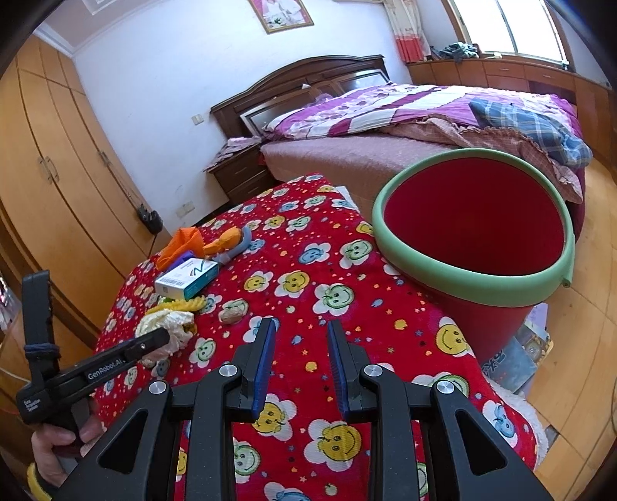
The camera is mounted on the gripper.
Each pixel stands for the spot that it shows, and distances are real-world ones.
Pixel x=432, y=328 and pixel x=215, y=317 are 0.223 m apart.
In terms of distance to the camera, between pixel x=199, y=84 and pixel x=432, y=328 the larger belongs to pixel x=199, y=84.
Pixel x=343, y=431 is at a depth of 0.123 m.
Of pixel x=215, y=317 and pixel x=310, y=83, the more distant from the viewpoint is pixel x=310, y=83.
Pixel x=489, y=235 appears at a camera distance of 0.286 m.
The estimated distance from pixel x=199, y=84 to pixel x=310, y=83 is 1.050 m.
